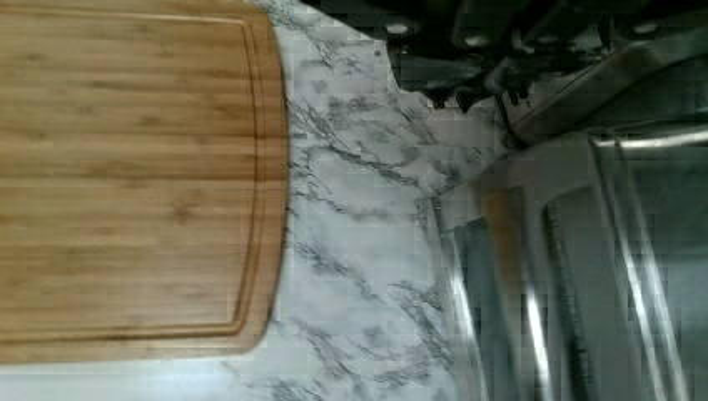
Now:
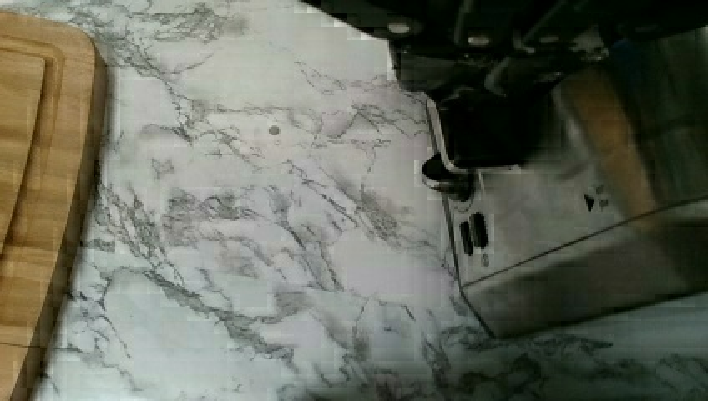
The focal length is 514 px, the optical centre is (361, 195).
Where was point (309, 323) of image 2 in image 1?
[423, 163]
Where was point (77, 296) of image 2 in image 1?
[293, 165]
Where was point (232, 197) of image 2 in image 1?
[364, 98]
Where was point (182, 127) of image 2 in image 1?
[324, 59]
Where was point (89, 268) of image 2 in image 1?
[295, 149]
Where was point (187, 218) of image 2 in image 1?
[341, 113]
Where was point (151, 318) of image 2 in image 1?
[337, 171]
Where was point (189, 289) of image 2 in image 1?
[353, 153]
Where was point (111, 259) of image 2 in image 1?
[305, 143]
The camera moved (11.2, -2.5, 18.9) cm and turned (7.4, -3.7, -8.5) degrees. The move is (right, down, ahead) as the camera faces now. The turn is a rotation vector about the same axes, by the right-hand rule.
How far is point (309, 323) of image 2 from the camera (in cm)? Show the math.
Match in image 1: (423, 163)
Lens distortion: small
With the camera's turn undone = (423, 163) rotated by (-7.4, 3.7, 8.5) degrees = (456, 241)
Disparity in x = 456 − 309 = 147 px
Pixels from centre = 456 − 361 = 95 px
Depth = (focal length × move right − pixels from centre × move ahead) / disparity = (514 × 11.2 − 95 × 18.9) / 147 = (5756.8 − 1795.5) / 147 = 3961.3 / 147 = 26.9 cm
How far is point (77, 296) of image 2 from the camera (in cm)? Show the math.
Match in image 1: (293, 165)
Lens distortion: small
With the camera's turn undone = (293, 165) rotated by (-7.4, 3.7, 8.5) degrees = (327, 224)
Disparity in x = 327 − 77 = 250 px
Pixels from centre = 327 − 361 = -34 px
Depth = (focal length × move right − pixels from centre × move ahead) / disparity = (514 × 11.2 − (-34) × 18.9) / 250 = (5756.8 − (-642.6)) / 250 = 6399.4 / 250 = 25.6 cm
